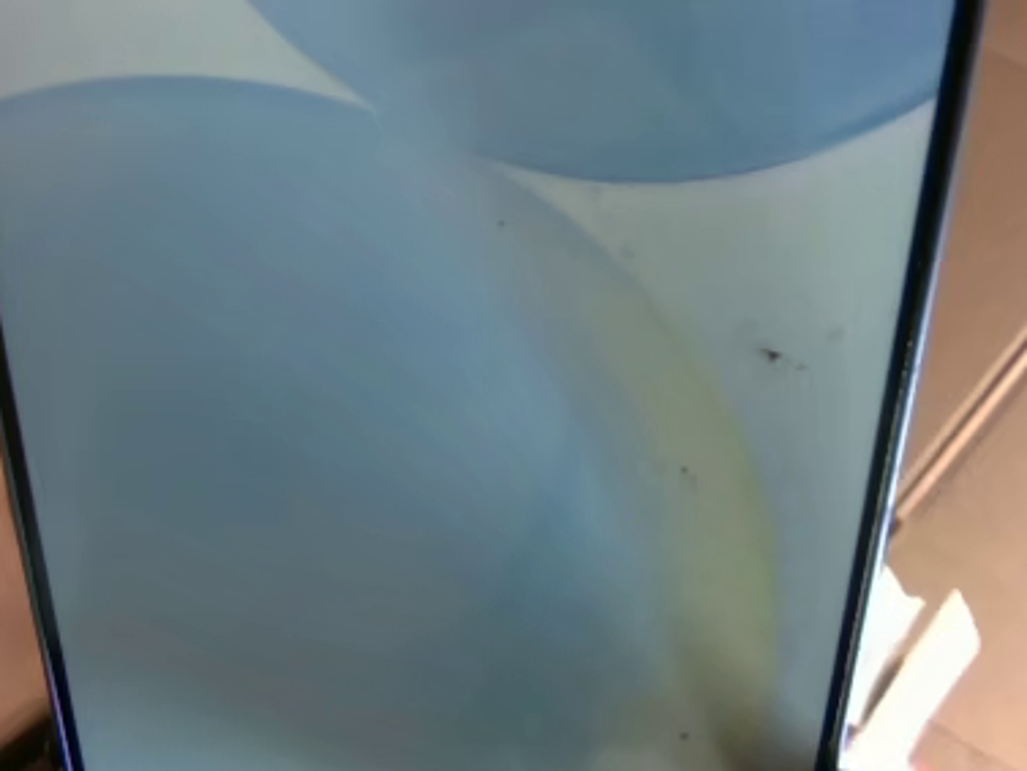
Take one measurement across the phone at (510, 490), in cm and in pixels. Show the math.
Actual size: about 7.4 cm
Edges: (12, 490), (889, 490)
Size in the image = 889 - 12 = 877 px
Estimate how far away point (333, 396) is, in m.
0.072
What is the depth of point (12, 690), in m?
0.408
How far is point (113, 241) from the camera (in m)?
0.067
